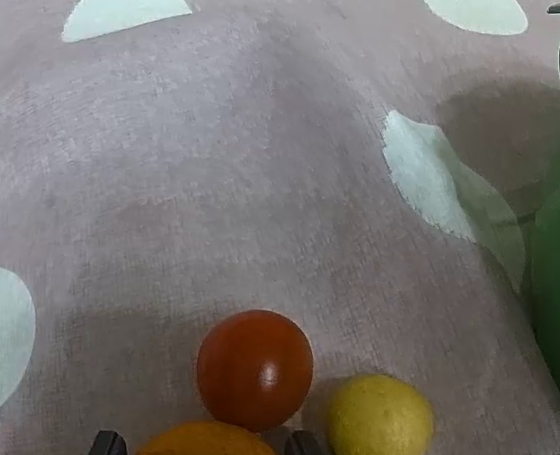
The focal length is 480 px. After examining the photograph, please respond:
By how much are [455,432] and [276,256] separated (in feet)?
0.25

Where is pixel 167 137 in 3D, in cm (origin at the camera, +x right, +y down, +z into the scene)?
(-4.3, -3.6, 18.5)

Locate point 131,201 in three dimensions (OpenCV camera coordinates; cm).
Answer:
(-5.5, -1.1, 17.6)

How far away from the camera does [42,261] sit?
0.17m

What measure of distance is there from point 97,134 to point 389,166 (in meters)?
0.12

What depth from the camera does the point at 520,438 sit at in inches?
3.60

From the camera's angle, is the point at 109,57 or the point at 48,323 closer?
the point at 48,323

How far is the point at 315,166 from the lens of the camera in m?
0.16

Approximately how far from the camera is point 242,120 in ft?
0.59

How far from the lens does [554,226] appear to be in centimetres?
10.7

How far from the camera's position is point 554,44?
239 millimetres

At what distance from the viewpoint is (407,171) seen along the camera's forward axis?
0.14 metres

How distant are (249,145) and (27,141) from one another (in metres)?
0.10

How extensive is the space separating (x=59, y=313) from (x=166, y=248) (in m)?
0.04

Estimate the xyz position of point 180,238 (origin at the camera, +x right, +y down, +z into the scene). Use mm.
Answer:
(-34, 4, 164)

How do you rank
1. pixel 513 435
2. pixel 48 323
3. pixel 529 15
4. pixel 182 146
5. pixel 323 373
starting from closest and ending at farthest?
pixel 513 435 < pixel 323 373 < pixel 48 323 < pixel 182 146 < pixel 529 15

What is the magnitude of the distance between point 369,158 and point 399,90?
0.05m

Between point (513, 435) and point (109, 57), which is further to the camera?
point (109, 57)

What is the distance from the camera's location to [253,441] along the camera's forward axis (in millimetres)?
99

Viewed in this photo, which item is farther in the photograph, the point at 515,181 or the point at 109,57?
the point at 109,57

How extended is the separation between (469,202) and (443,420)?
61mm

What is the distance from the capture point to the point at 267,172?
16.7 cm

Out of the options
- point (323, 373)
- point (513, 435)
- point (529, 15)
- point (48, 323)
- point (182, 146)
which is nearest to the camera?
point (513, 435)
